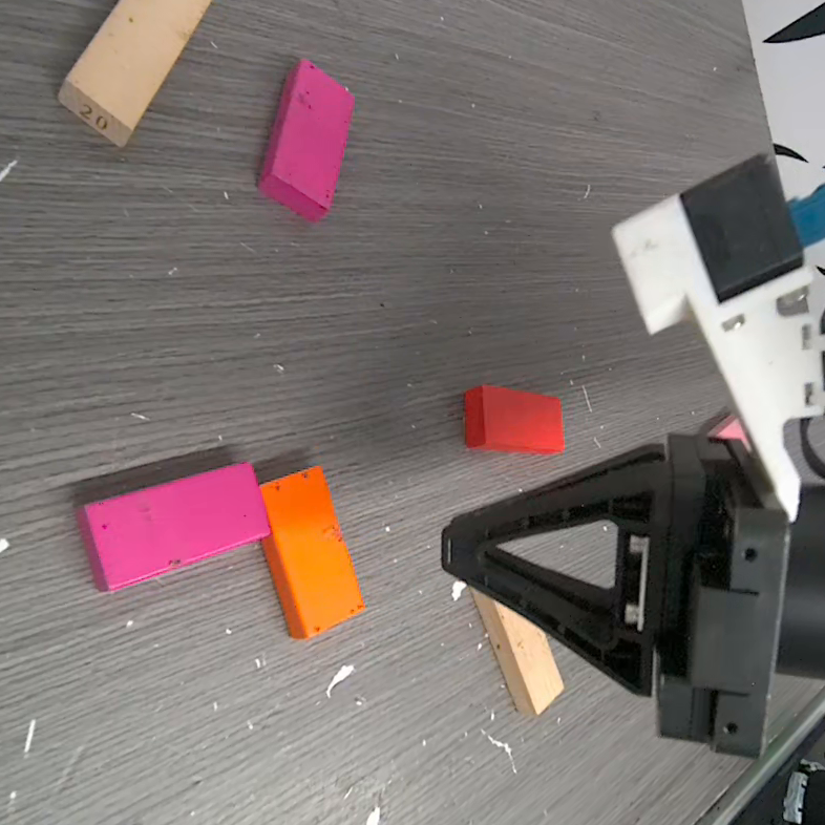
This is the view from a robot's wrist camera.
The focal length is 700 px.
Q: Quick check: width of the orange block located at column 307, row 554, in centimetres? Return JSON.
A: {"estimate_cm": 3.1}
Q: real length of the orange block located at column 307, row 554, in centimetres? Return JSON.
A: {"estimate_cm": 5.9}
